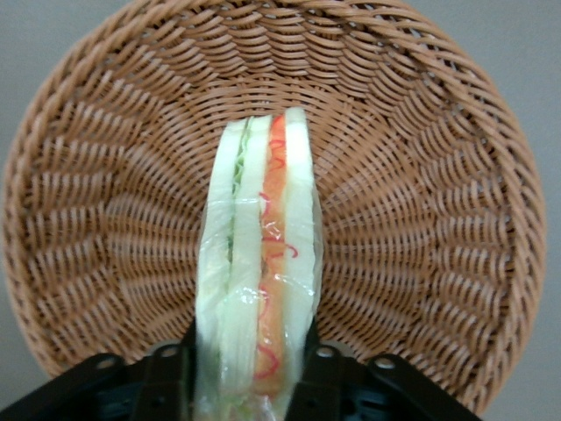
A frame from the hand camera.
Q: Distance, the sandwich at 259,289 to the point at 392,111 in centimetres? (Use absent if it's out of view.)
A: around 13.2 centimeters
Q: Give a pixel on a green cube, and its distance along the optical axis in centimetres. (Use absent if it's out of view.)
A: absent
